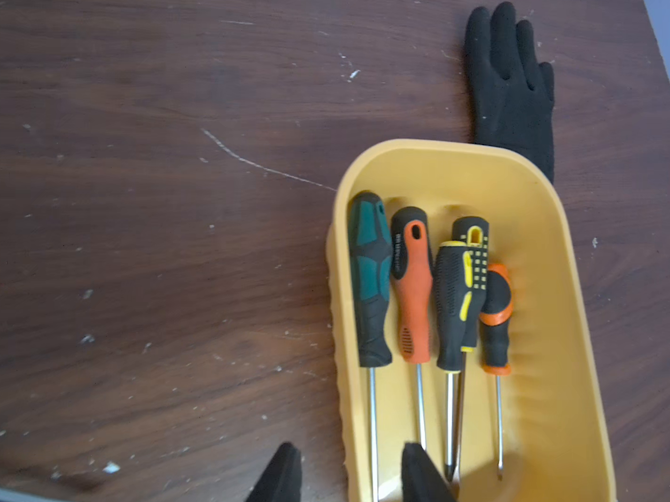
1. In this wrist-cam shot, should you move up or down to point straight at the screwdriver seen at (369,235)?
up
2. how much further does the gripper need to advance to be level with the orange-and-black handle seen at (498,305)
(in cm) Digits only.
13.8
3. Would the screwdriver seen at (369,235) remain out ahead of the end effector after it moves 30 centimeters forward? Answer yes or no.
no
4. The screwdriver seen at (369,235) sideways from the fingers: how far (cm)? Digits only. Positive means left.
-1.4
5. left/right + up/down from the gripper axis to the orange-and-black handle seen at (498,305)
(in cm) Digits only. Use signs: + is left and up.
[-11.3, -4.3]
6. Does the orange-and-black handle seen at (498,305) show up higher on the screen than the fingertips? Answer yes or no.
yes
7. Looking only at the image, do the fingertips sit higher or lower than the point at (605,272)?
lower
